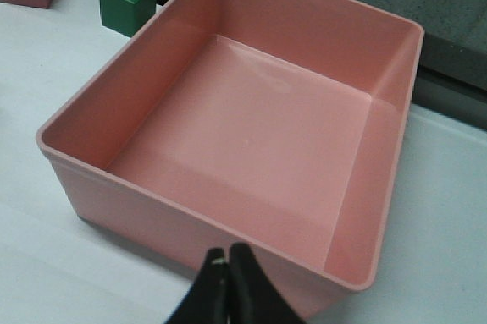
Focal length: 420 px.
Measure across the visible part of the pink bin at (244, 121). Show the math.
Real size ≈ 23.6 cm
Opposite edges: (110, 61), (392, 184)
Size in pixels = √((392 - 110)² + (184 - 61)²) = 308 px
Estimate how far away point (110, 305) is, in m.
0.318
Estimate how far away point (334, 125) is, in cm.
47.3
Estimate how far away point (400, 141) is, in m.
0.336
